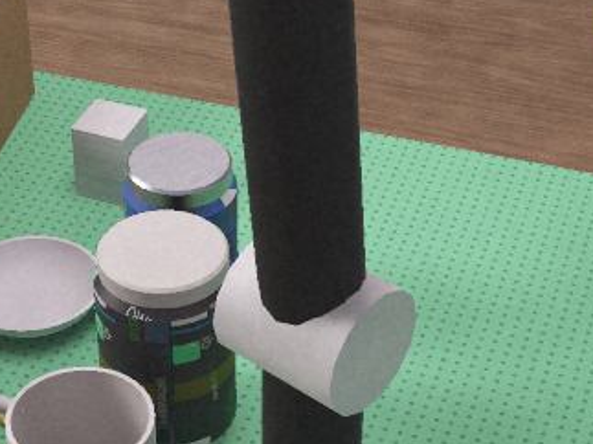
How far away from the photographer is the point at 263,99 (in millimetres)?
764

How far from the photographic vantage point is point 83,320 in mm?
1134

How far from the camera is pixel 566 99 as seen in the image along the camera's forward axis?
252.0cm

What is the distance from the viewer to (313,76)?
2.466 feet

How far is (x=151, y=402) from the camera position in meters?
0.961

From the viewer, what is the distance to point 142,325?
969mm

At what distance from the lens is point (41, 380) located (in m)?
0.974

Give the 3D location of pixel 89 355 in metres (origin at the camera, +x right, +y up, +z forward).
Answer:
(-0.134, -0.086, 1.107)

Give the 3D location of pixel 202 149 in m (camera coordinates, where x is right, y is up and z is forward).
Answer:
(-0.059, 0.046, 1.090)

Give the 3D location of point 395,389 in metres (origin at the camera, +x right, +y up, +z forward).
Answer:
(0.062, -0.105, 1.086)

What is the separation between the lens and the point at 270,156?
78.6cm

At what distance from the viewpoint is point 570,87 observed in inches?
100.27
